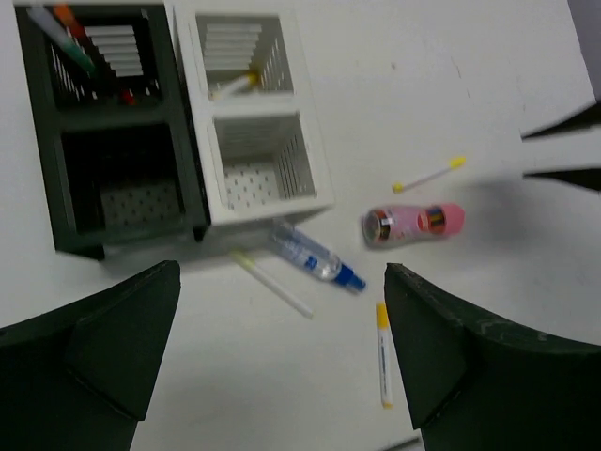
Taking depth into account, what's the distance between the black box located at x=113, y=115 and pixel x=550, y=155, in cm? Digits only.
61.5
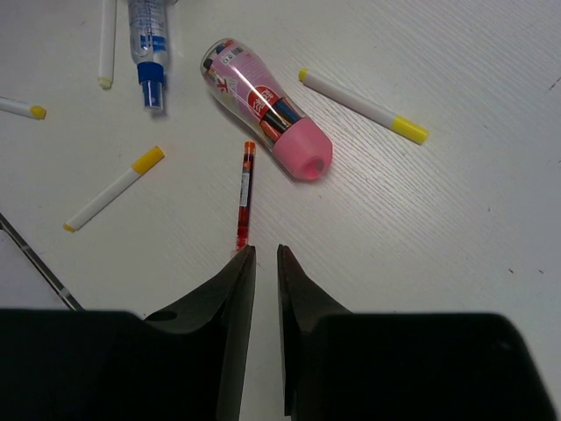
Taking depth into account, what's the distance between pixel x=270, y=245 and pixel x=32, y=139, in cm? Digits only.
27.2
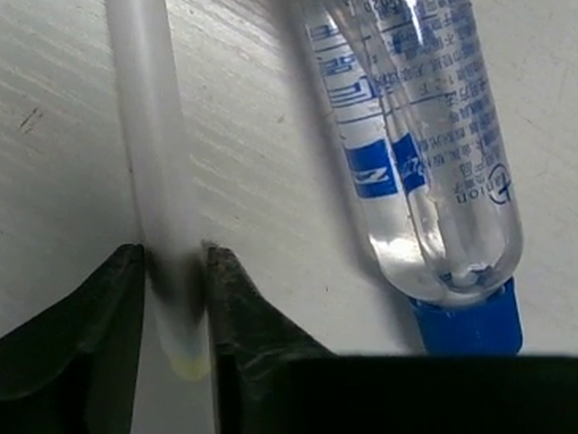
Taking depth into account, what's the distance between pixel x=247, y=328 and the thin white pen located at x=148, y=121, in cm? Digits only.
6.3
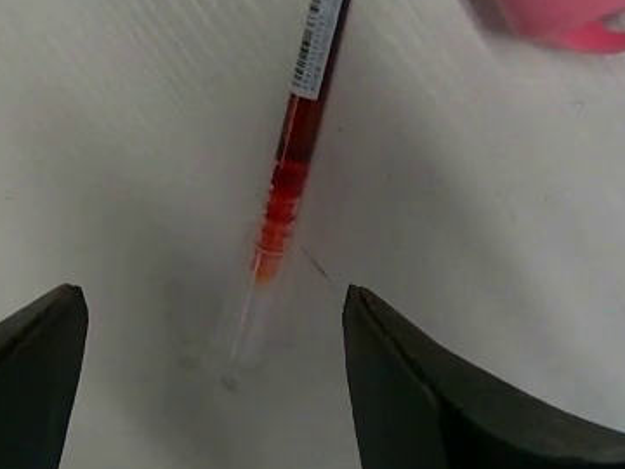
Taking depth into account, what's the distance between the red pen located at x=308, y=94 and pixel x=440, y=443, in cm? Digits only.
11.2
